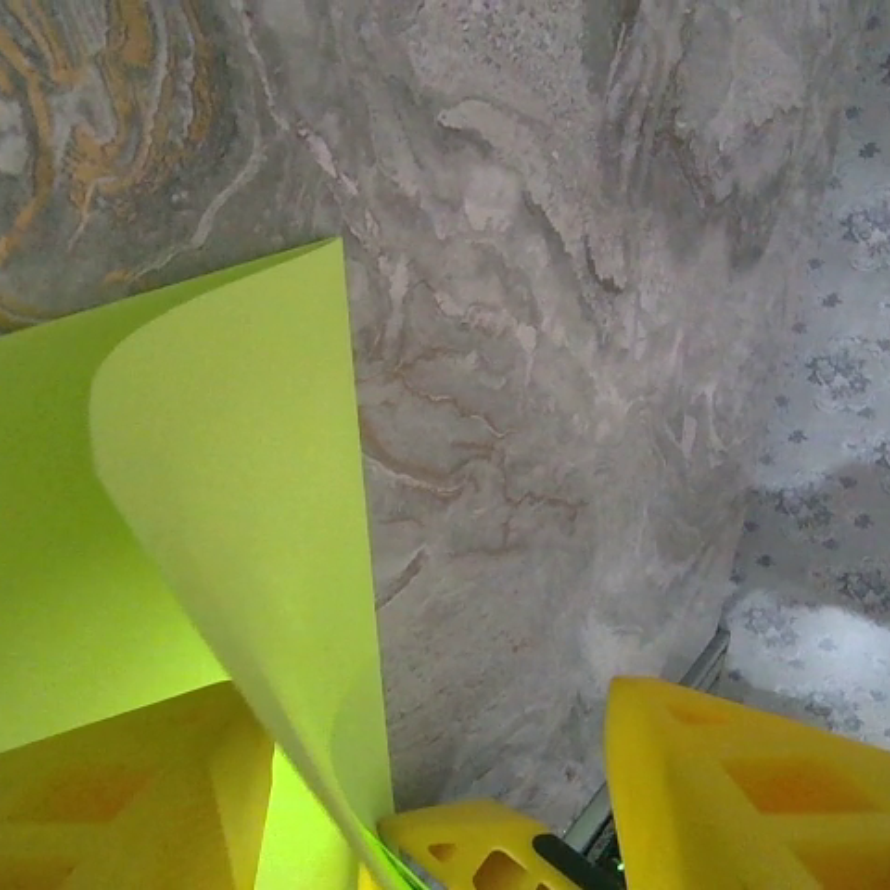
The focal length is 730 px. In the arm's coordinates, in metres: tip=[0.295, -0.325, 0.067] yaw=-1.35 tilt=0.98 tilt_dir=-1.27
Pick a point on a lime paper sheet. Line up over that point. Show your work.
Lime paper sheet: pixel (2, 616)
Where the gripper would land: (191, 600)
Gap right in the image: about -0.028 m
Gap up in the image: about 0.012 m (as if seen from straight overhead; perspective puts the point's pixel below the landing spot)
Image right, in the arm's axes = (cos(yaw), sin(yaw)) = (cos(-1.35), sin(-1.35)) = (0.219, -0.976)
Image up, in the arm's axes = (-sin(yaw), cos(yaw)) = (0.976, 0.219)
Move = gap right * image right + gap up * image up = -0.028 * (0.219, -0.976) + 0.012 * (0.976, 0.219) = (0.006, 0.030) m
Goal = tip + move = (0.295, -0.325) + (0.006, 0.030) = (0.301, -0.295) m
Distance to move = sqrt(0.006^2 + 0.030^2) = 0.031 m
Lined up before moving (within 0.02 m)? 0.031 >= 0.02, so no
